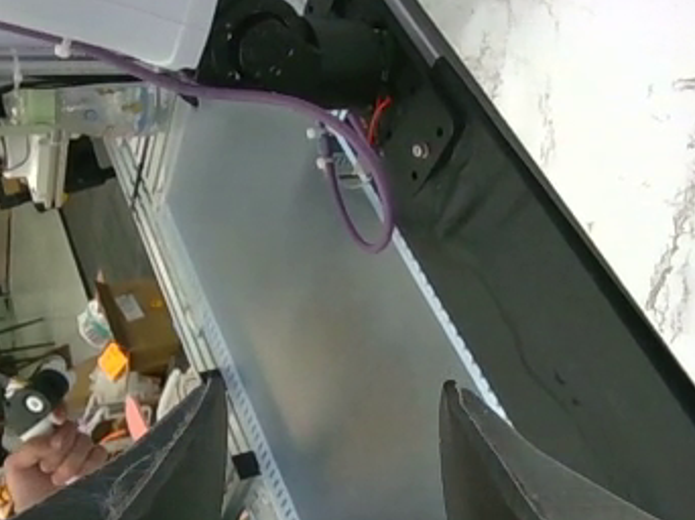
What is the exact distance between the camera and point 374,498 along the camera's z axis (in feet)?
2.14

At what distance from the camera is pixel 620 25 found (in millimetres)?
400

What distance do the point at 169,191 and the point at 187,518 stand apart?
2.938 ft

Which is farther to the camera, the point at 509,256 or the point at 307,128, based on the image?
the point at 307,128

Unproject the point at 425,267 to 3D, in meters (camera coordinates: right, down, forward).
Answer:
(0.054, 0.005, 0.553)

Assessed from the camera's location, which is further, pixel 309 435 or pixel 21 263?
pixel 21 263

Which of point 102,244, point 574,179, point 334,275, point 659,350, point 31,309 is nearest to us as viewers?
point 659,350

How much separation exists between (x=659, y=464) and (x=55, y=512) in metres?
0.38

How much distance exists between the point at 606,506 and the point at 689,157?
32.4cm

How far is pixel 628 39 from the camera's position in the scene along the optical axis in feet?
1.30

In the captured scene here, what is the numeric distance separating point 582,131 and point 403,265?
0.617ft

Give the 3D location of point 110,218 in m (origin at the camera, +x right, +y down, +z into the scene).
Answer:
(-1.208, -0.210, 4.057)

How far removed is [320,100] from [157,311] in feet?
10.04

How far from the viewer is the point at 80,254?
4.82 meters

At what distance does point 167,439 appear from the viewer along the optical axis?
4.41 inches

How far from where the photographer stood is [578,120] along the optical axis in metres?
0.43

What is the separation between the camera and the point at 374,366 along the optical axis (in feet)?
2.06

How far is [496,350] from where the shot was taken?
50.0cm

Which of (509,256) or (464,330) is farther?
(464,330)

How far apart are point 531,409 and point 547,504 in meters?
0.41

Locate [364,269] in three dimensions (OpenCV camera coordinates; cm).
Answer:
(1.3, 0.8, 62.3)

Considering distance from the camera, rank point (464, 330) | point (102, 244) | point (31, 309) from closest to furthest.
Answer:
point (464, 330) → point (102, 244) → point (31, 309)

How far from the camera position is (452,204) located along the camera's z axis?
520 mm
